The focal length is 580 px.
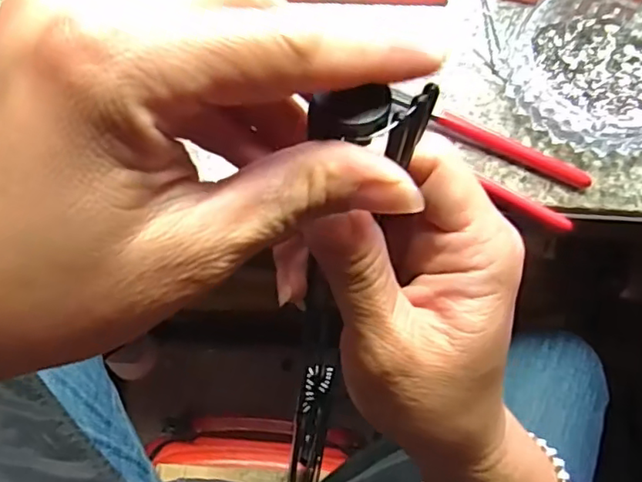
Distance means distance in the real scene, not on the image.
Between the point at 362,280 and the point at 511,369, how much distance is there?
39.2cm

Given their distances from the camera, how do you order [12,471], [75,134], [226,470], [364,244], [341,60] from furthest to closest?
[226,470] > [12,471] > [364,244] > [341,60] > [75,134]

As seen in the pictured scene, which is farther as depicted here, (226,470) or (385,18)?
(226,470)

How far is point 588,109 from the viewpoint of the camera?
1.336 feet

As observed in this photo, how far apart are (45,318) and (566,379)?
48.0 centimetres

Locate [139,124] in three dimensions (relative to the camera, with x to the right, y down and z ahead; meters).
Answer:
(-0.033, -0.021, 0.101)

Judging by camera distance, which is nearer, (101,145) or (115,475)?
(101,145)

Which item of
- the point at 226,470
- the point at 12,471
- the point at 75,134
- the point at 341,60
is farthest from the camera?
the point at 226,470

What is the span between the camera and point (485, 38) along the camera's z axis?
439 mm

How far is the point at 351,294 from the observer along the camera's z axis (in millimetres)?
168

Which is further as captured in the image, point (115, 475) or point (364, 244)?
point (115, 475)

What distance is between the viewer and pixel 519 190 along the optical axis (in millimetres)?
399

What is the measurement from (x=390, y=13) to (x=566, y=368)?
1.079 ft

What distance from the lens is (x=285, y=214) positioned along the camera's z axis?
12.8 cm

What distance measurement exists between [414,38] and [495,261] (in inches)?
11.82

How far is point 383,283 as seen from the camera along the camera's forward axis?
169 millimetres

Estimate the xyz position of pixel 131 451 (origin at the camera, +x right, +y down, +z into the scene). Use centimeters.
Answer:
(-16.7, 18.4, 50.6)

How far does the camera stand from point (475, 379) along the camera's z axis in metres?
0.18

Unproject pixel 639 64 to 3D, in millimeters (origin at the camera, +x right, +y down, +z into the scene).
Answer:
(231, -129, 425)

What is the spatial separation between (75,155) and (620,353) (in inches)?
49.94

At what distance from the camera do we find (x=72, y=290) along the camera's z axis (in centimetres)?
10.7

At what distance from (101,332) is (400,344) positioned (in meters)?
0.09

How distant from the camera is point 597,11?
1.412 feet
